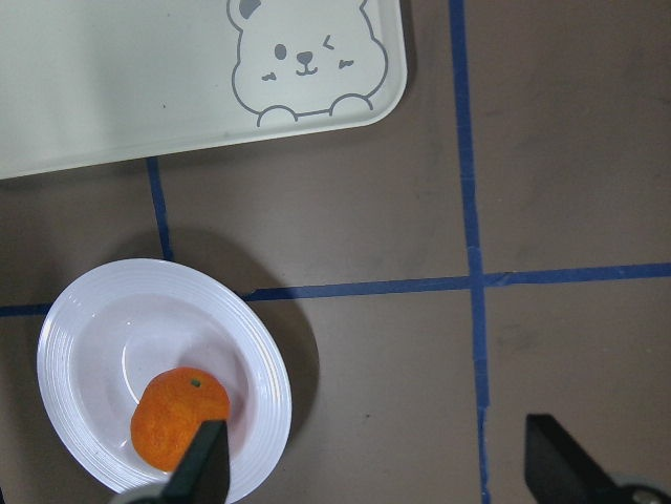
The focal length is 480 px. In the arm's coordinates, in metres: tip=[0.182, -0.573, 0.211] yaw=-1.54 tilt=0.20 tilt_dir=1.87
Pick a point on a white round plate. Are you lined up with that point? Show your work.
White round plate: pixel (136, 319)
Spot straight below the gripper: (409, 286)
Error right in the picture ≈ -0.223 m
Error up in the picture ≈ -0.031 m
Picture right, in the arm's axes = (cos(yaw), sin(yaw)) = (cos(-1.54), sin(-1.54)) = (0.031, -1.000)
Picture up, in the arm's axes = (-sin(yaw), cos(yaw)) = (1.000, 0.031)
Move = error right * picture right + error up * picture up = -0.223 * (0.031, -1.000) + (-0.031) * (1.000, 0.031) = (-0.038, 0.222) m
New position = tip + move = (0.182, -0.573) + (-0.038, 0.222) = (0.144, -0.351) m
Length of the move = sqrt((-0.038)^2 + 0.222^2) = 0.225 m
Lined up (within 0.02 m)? 0.225 >= 0.02, so no
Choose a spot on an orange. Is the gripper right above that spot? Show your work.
Orange: pixel (182, 398)
Spot straight below the gripper: (409, 286)
Error right in the picture ≈ -0.168 m
Error up in the picture ≈ -0.081 m
Picture right, in the arm's axes = (cos(yaw), sin(yaw)) = (cos(-1.54), sin(-1.54)) = (0.031, -1.000)
Picture up, in the arm's axes = (-sin(yaw), cos(yaw)) = (1.000, 0.031)
Move = error right * picture right + error up * picture up = -0.168 * (0.031, -1.000) + (-0.081) * (1.000, 0.031) = (-0.086, 0.165) m
New position = tip + move = (0.182, -0.573) + (-0.086, 0.165) = (0.096, -0.408) m
Length of the move = sqrt((-0.086)^2 + 0.165^2) = 0.186 m
Lined up (within 0.02 m)? 0.186 >= 0.02, so no
